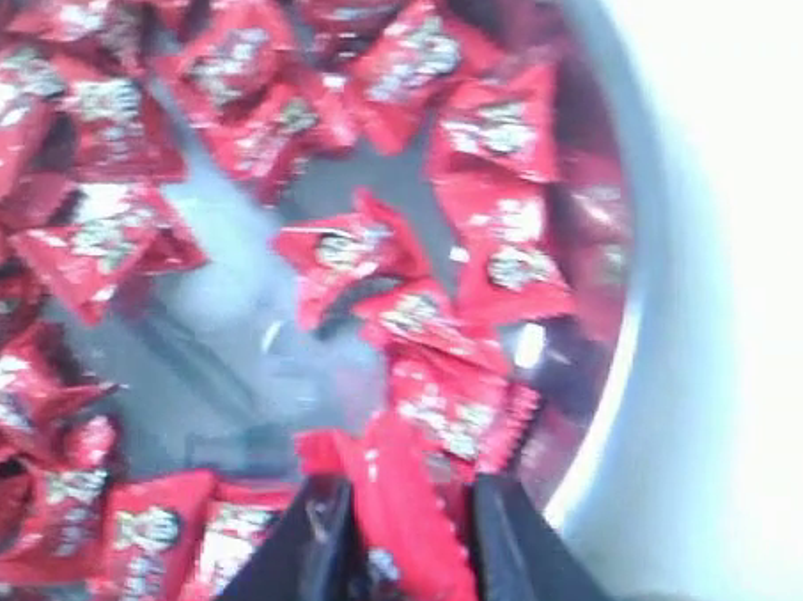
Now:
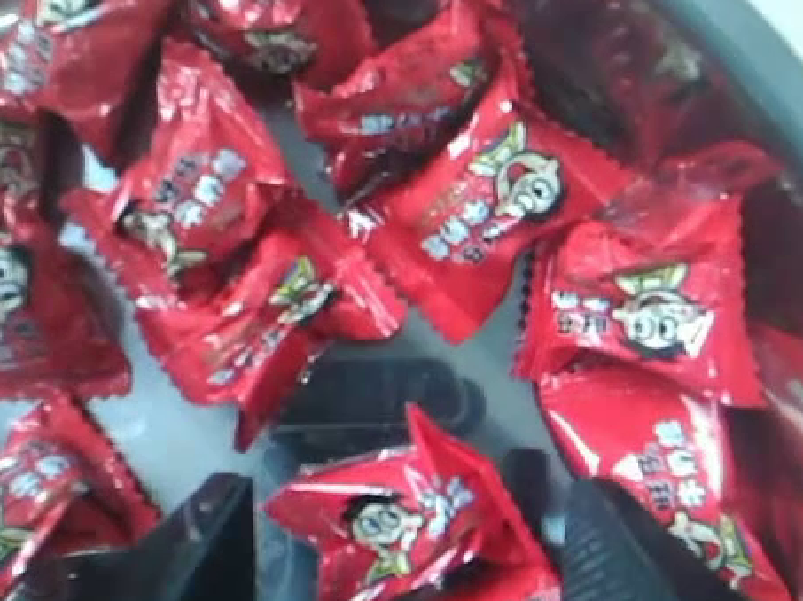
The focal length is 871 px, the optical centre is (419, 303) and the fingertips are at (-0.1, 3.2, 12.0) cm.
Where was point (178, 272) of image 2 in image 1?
[223, 103]
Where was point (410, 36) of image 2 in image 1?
out of view
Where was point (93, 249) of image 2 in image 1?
[167, 92]
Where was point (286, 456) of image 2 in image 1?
[279, 215]
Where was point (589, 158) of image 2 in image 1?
[474, 41]
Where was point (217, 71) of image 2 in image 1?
out of view
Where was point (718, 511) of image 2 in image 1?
[531, 245]
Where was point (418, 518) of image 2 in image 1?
[357, 245]
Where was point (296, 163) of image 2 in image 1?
[295, 42]
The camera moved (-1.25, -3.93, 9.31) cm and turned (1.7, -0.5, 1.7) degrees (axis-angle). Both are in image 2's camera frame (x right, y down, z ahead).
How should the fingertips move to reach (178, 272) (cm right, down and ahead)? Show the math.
In image 1: (223, 103)
Lens distortion: small
Corrected for the turn = (223, 103) rotated by (-1.7, 0.5, -1.7) degrees = (227, 136)
Shift in y = 136 − 272 = -136 px
Pixels from centre = 136 − 303 = -167 px
Depth = (focal length × move down − pixels from centre × move ahead) ÷ shift = (871 × (-3.93) − (-167) × 9.31) ÷ (-136) = (-3423.03 − (-1554.77)) ÷ (-136) = -1868.26 ÷ (-136) = 13.7 cm
Right of the camera = (x − centre x) × depth ÷ focal length = (178 − 419) × 13.7 ÷ 871 = -3.8 cm
Down from the camera = (y − centre y) × depth ÷ focal length = (272 − 303) × 13.7 ÷ 871 = -0.5 cm
From the fingertips = (right, down, depth) − fingertips = (-3.8, -0.5, 13.7) − (-0.1, 3.2, 12.0) = (-3.7, -3.7, 1.7) cm
Between the fingers? no
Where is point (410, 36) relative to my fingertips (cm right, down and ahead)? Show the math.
In image 1: out of view, so can't triangulate
Depth by eye ≈ 13.9 cm
Right of the camera = (x − centre x) × depth ÷ focal length = (410 − 419) × 13.9 ÷ 871 = -0.1 cm
Down from the camera = (y − centre y) × depth ÷ focal length = (36 − 303) × 13.9 ÷ 871 = -4.3 cm
From the fingertips = (right, down, depth) − fingertips = (-0.1, -4.3, 13.9) − (-0.1, 3.2, 12.0) = (0.0, -7.5, 1.9) cm
Between the fingers? no
